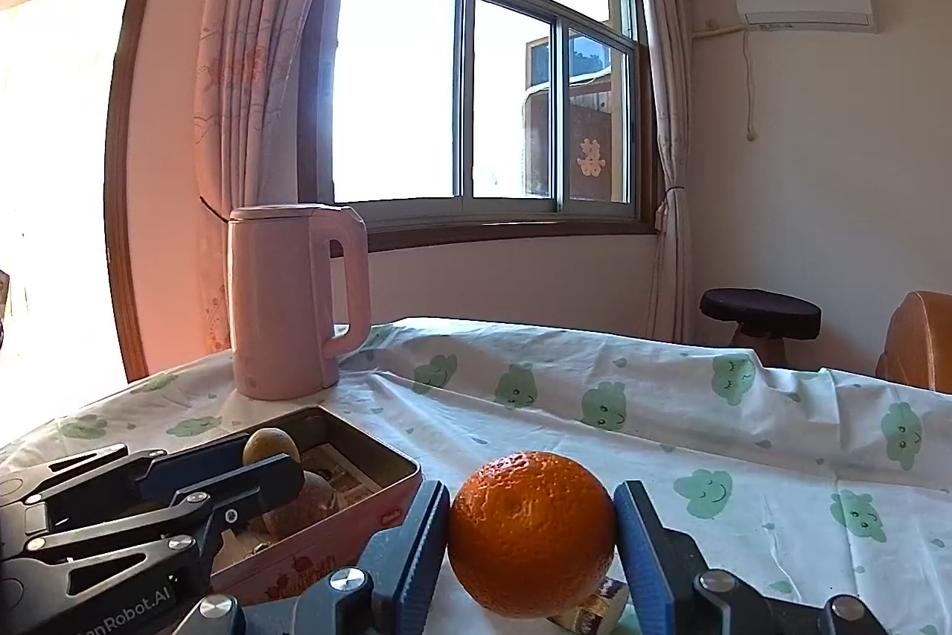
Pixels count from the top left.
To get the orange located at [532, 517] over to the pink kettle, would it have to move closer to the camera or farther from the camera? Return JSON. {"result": "farther"}
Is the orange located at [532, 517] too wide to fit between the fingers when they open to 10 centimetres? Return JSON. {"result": false}
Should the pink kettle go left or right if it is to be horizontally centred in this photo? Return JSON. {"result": "right"}
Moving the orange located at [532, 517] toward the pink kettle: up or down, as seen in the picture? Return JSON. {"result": "up"}
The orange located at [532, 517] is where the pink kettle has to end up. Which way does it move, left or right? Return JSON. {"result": "right"}
